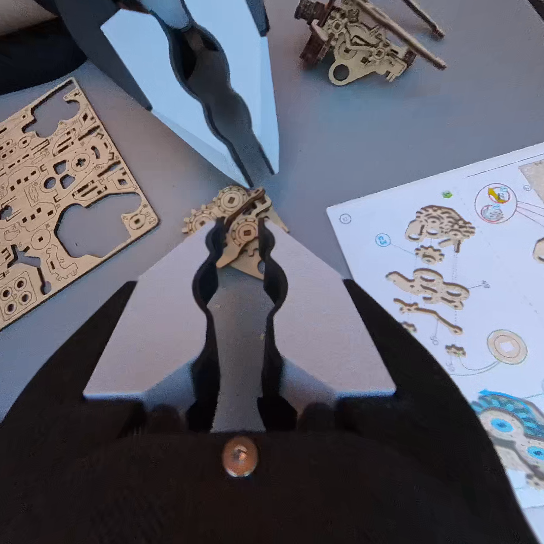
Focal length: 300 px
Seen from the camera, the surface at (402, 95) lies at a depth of 7.5 in.
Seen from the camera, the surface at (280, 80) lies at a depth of 8.0 in.
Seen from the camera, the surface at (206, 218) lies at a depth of 6.8 in.
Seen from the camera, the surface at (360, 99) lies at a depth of 7.6 in.
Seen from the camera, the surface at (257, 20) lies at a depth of 5.0 in.
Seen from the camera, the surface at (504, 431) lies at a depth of 5.7 in.
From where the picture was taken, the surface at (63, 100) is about 8.7 in away.
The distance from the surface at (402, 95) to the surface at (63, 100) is 10.2 in.
